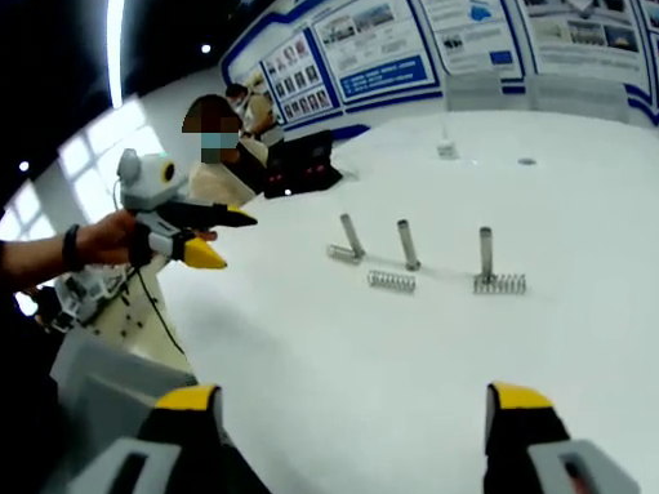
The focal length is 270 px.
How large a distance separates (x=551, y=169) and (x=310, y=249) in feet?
1.44

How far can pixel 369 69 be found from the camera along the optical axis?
7.149ft

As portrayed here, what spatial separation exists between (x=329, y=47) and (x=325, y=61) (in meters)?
0.19

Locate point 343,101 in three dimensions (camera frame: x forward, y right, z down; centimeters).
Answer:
(266.0, 12.3, -159.7)

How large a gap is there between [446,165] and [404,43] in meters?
2.08

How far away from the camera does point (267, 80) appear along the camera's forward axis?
3172 mm

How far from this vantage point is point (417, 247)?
31.4 centimetres

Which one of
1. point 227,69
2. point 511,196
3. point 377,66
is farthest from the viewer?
point 227,69

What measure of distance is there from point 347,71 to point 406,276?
2777 millimetres

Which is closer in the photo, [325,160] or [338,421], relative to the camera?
[338,421]

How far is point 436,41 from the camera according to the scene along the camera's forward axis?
1.58 m

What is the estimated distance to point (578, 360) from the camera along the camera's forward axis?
0.401 feet

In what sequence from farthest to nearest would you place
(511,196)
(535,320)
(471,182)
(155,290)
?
(155,290) > (471,182) > (511,196) > (535,320)

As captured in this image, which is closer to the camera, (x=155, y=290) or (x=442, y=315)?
(x=442, y=315)

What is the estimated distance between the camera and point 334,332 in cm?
25.4

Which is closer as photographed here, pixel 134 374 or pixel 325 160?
pixel 134 374

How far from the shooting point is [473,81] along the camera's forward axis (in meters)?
1.48

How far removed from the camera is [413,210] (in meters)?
0.39

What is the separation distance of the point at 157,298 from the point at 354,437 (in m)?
2.97

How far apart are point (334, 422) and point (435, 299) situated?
0.14 m

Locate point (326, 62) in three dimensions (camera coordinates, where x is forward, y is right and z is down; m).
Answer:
(2.424, -0.076, -1.981)

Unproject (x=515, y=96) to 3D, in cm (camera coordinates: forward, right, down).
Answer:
(144.2, 134.6, -117.0)

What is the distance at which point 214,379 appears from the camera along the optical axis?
0.25 metres
